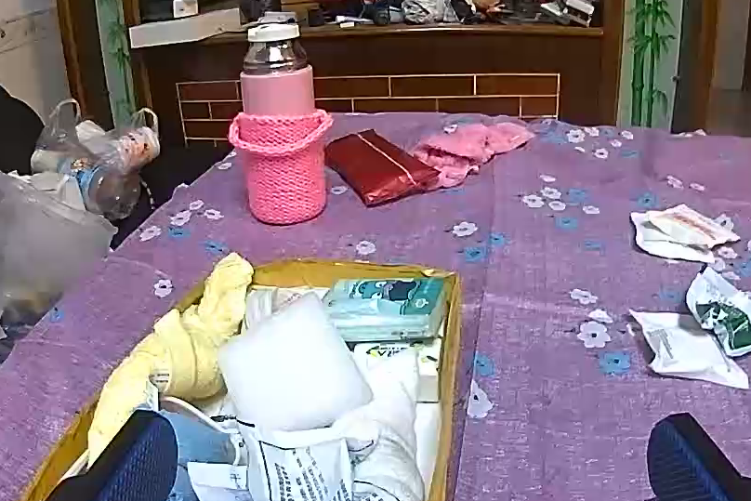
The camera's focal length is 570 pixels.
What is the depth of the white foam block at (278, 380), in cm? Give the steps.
True span: about 6.8 cm
Opposite edges: (233, 405), (345, 344)
Apparent span = sqrt((345 - 233)^2 + (405 - 344)^2) = 128 px
Depth = focal length * true span / apparent span = 570 * 6.8 / 128 = 30.3 cm
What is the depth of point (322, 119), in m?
0.520
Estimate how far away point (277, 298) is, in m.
0.360
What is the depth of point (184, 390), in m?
0.282
